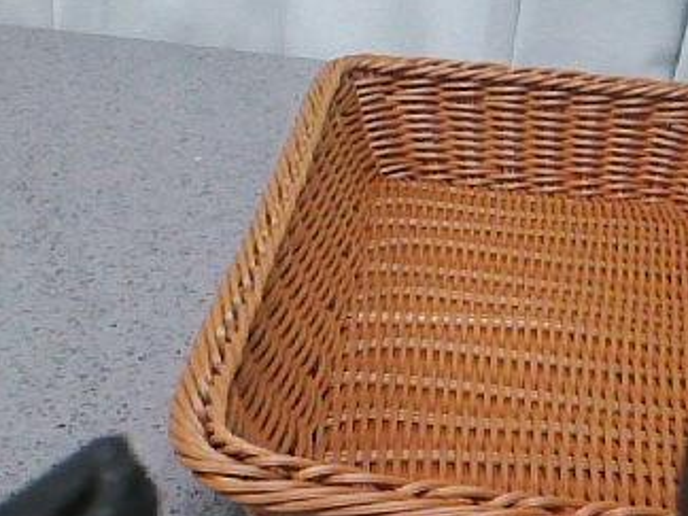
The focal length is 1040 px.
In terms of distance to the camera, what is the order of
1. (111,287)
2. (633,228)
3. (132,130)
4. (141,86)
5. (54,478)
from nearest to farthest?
(54,478)
(111,287)
(633,228)
(132,130)
(141,86)

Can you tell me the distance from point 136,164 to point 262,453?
1.085 ft

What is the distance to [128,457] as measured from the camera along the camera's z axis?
10.3 centimetres

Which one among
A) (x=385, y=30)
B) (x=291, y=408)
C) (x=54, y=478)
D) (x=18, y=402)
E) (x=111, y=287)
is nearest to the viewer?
(x=54, y=478)

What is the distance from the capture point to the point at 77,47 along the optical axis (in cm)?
72.2

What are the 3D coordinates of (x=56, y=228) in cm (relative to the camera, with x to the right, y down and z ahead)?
(-13.5, -1.4, 51.0)

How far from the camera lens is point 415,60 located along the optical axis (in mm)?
548

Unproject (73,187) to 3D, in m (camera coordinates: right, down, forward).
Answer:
(-0.136, -0.035, 0.545)

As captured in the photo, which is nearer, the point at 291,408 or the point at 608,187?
the point at 291,408

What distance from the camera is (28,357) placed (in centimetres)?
41.9

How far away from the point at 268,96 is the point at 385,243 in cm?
21.1

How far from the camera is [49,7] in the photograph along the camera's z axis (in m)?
0.741

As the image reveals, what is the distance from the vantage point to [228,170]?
1.877ft

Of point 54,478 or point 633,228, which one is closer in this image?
point 54,478

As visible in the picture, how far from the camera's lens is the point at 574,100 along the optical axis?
1.770 feet

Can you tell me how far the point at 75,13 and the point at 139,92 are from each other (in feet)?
0.385

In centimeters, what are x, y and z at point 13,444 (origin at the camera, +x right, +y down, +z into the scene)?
(-11.4, 6.5, 37.5)

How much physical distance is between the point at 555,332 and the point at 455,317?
0.043 m

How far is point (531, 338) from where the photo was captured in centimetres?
42.9

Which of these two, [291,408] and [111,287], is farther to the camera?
[111,287]

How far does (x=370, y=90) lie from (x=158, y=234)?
0.132 metres

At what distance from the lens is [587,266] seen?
1.580ft

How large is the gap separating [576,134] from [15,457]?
32.1cm
